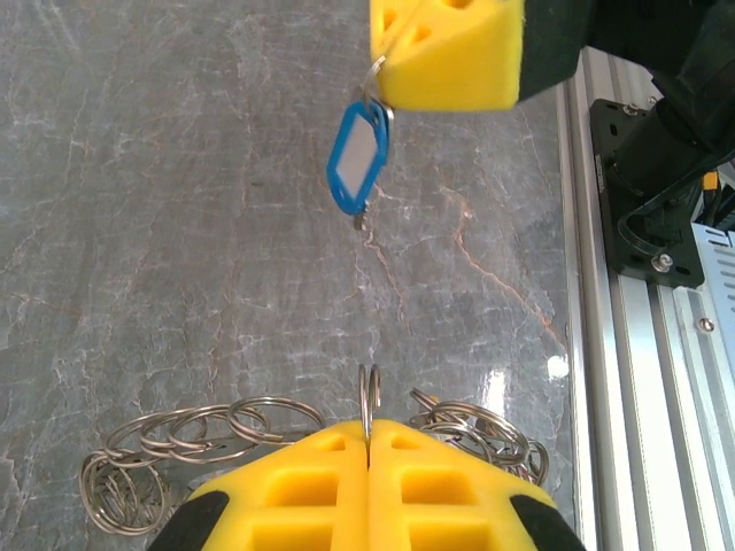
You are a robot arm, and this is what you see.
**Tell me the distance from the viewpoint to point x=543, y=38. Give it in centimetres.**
12.1 cm

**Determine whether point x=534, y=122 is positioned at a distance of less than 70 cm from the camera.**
yes

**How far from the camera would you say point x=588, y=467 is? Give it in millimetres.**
251 mm

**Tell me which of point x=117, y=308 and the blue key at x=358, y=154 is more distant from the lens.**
point x=117, y=308

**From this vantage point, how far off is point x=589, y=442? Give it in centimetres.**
25.9 cm

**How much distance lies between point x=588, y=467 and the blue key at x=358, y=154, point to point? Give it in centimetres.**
22.5 cm

